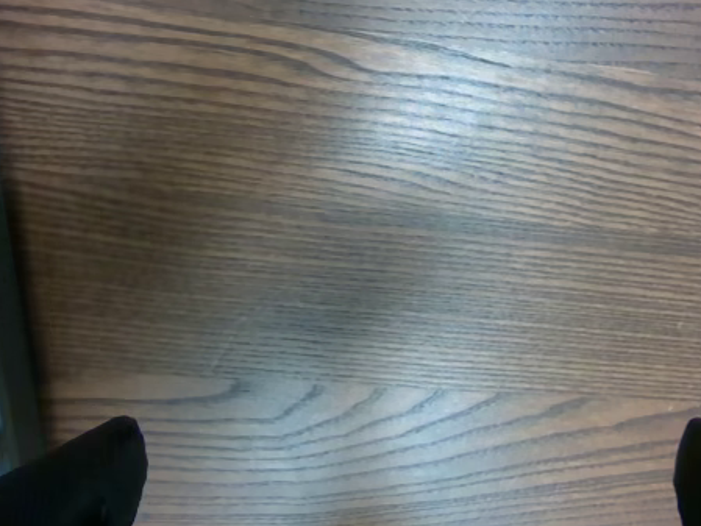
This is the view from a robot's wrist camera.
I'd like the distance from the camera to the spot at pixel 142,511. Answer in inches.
11.1 in.
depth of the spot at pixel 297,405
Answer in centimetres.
26.3 cm.
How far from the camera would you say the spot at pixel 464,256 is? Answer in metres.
0.240 m.
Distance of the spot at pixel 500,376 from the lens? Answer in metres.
0.259 m.
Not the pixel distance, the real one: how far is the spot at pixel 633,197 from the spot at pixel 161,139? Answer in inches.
8.6 in.
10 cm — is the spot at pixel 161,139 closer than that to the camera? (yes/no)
No.
